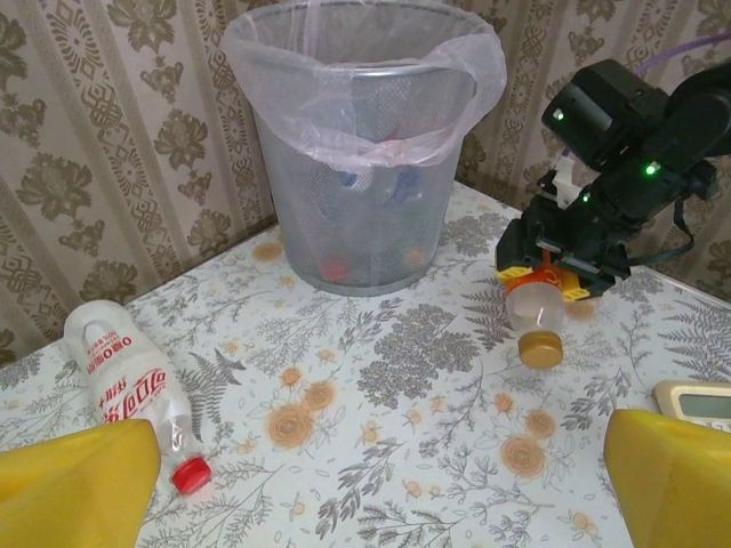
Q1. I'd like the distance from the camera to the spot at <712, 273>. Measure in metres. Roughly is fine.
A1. 0.62 meters

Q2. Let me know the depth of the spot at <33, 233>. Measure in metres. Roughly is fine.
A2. 0.45 meters

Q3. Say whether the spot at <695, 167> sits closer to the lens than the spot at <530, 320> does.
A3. Yep

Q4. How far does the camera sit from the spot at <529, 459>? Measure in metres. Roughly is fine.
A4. 0.41 meters

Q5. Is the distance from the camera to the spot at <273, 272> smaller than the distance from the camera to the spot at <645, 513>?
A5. Nope

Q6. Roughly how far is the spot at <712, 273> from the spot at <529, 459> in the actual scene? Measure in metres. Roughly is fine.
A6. 0.43 meters

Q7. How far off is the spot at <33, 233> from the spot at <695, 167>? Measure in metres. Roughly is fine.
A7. 0.60 meters

